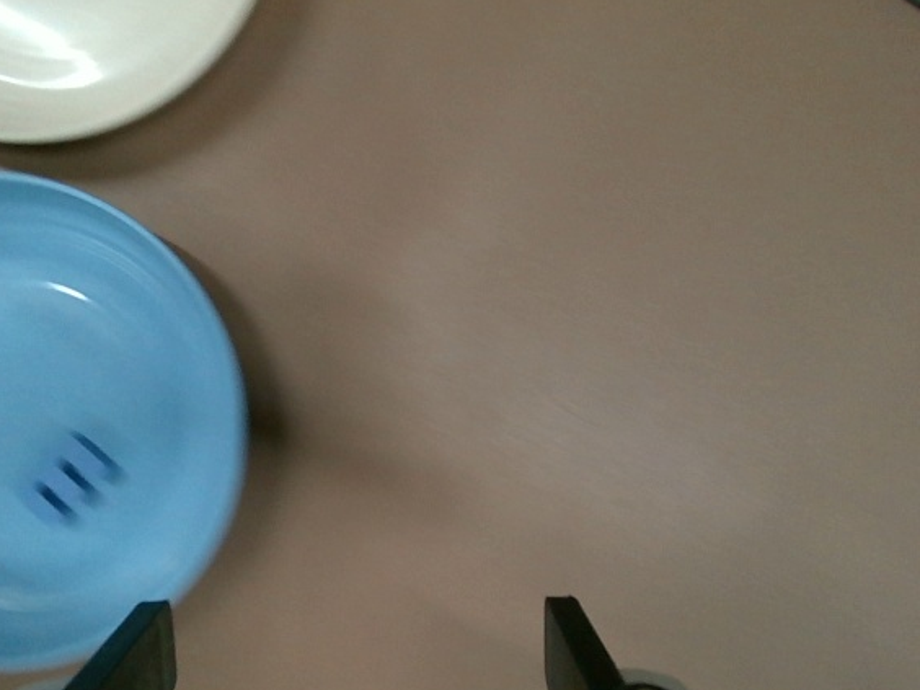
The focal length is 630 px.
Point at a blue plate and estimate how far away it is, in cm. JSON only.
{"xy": [62, 403], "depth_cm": 26.9}
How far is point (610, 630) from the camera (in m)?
0.289
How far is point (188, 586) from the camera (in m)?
0.280
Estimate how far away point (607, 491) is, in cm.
28.6
